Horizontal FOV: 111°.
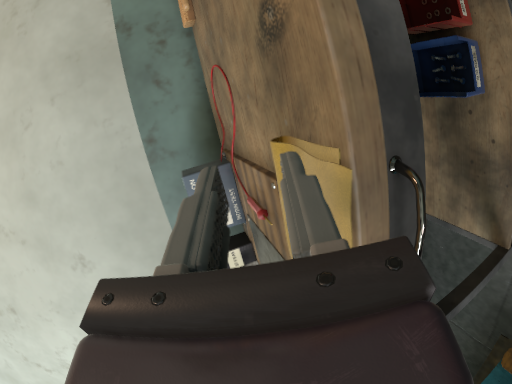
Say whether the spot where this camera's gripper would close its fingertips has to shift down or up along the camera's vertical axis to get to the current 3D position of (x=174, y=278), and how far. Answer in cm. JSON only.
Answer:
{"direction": "down", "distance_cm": 3.1}

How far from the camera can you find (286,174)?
12.3cm

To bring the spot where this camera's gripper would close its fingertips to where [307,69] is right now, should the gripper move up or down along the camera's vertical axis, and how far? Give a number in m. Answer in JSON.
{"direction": "up", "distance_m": 0.091}

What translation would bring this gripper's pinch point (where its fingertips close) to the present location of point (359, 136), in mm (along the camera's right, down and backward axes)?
(77, -33, -26)

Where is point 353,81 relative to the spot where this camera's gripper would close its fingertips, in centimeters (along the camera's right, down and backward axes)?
(7.1, -7.1, -1.4)

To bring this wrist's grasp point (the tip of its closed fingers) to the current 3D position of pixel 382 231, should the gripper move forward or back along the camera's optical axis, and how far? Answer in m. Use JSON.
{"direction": "forward", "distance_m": 0.057}

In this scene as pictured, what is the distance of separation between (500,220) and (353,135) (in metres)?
0.74

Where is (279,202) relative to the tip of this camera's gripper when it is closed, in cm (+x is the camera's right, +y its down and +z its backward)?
(3.2, 2.1, -19.1)

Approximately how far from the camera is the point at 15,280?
648 mm

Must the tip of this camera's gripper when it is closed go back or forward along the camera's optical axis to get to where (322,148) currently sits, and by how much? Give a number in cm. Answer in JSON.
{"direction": "forward", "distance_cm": 6.1}

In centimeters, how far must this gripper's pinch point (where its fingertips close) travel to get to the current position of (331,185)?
9.0

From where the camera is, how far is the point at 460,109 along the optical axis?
57.9 cm

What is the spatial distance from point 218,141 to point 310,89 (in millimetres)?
587

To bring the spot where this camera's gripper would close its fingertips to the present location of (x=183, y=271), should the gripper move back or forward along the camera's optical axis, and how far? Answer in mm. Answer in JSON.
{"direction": "back", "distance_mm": 71}

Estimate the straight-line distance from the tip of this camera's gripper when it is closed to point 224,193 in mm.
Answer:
18

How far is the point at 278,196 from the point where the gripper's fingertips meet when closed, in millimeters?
190

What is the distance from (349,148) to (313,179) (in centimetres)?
8.3

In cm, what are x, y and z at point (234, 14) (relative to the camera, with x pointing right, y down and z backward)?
(-2.9, -24.0, -30.2)

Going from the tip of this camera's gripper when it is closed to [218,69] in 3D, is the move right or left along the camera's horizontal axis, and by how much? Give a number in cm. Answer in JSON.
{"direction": "left", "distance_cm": 7.5}

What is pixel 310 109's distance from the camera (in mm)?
214
